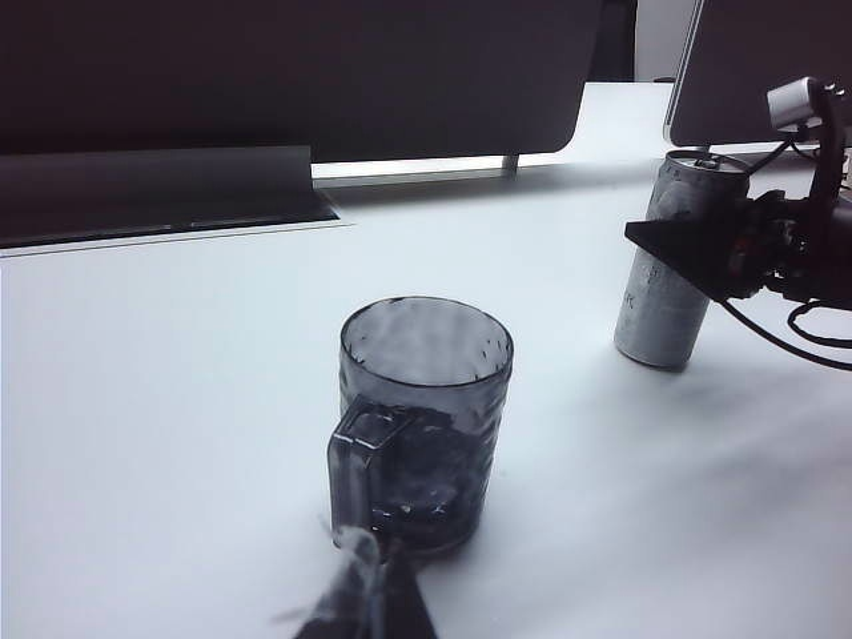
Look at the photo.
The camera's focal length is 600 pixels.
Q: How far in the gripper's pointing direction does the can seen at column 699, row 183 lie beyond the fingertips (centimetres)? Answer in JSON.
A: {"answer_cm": 30.2}
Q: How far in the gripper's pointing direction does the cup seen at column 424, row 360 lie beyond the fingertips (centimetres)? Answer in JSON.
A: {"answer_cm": 19.5}
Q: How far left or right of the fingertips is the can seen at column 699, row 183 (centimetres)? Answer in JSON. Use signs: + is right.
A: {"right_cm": 16.6}
